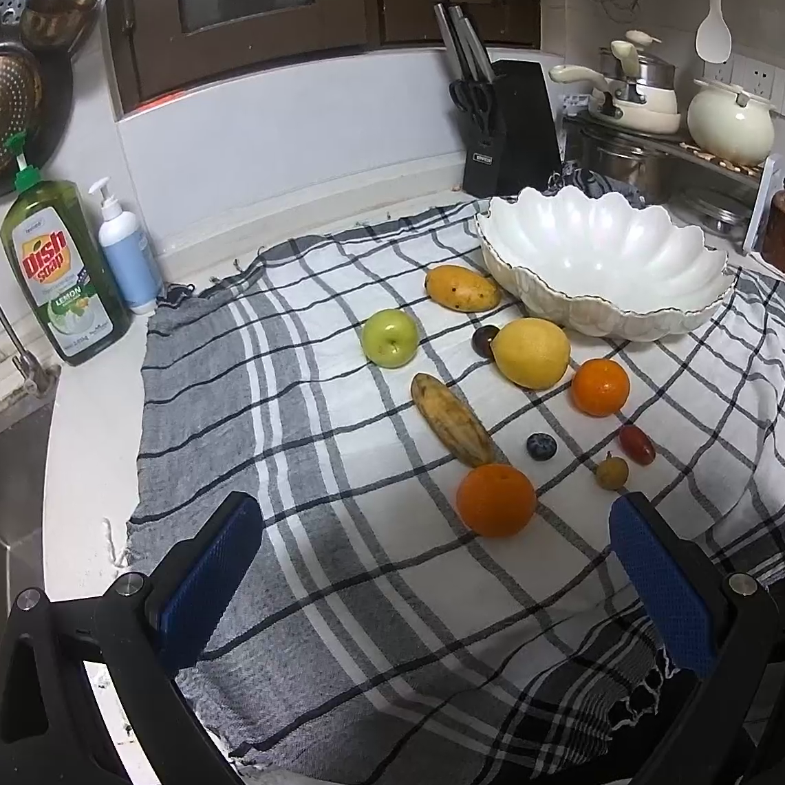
Now find how far the blueberry located at (541,446) is from the green apple located at (389,340).
a) 49 centimetres
b) 27 centimetres
c) 8 centimetres
d) 15 centimetres
d) 15 centimetres

Now find how far the dish soap bottle located at (94,306) is from the lemon located at (530,349).
a) 48 centimetres
b) 23 centimetres
a) 48 centimetres

Quick check: the green apple located at (389,340) wider than 11 centimetres?
a) Yes
b) No
b) No

